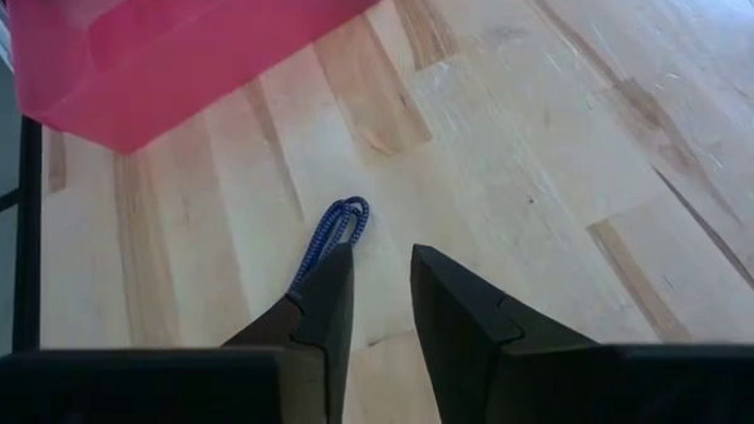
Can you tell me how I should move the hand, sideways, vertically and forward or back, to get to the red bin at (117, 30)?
Left 21.5 cm, up 6.6 cm and forward 28.7 cm.

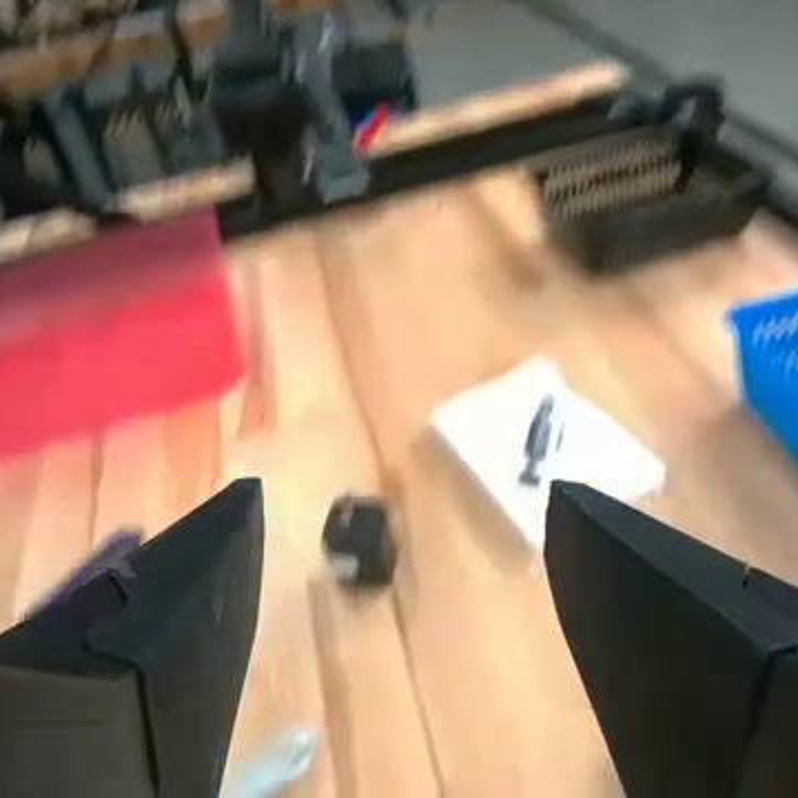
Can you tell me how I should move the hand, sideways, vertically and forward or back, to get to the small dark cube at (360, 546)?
Left 0.5 cm, down 14.5 cm and forward 22.0 cm.

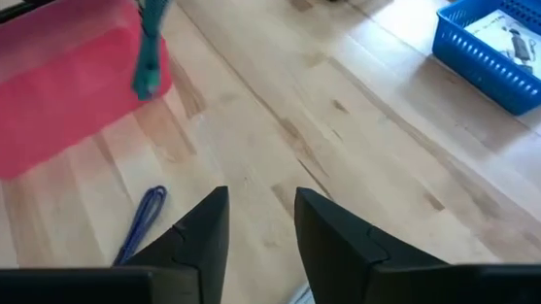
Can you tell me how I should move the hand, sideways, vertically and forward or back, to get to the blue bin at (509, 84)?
Right 28.0 cm, up 0.3 cm and forward 24.2 cm.

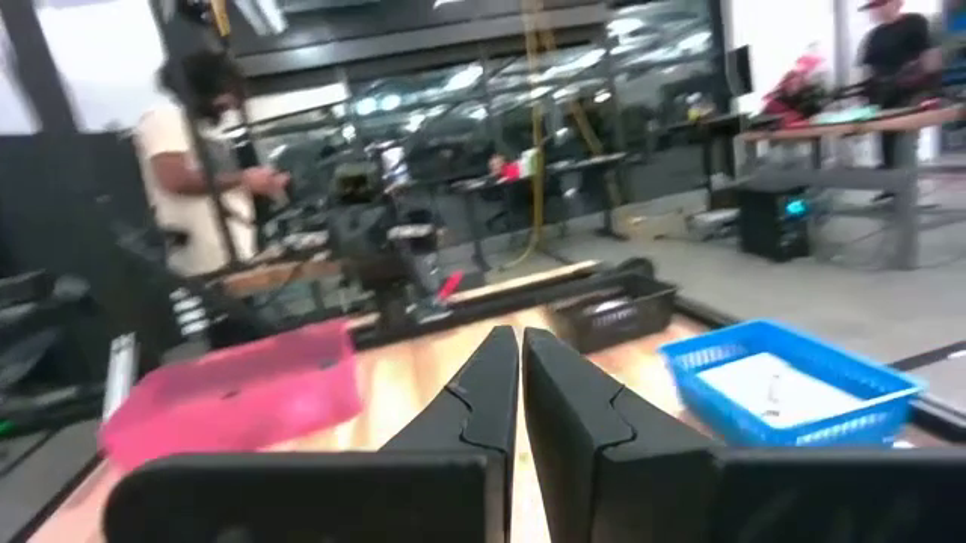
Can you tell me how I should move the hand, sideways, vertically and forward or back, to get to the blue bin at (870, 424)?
Right 24.8 cm, down 15.4 cm and forward 17.0 cm.

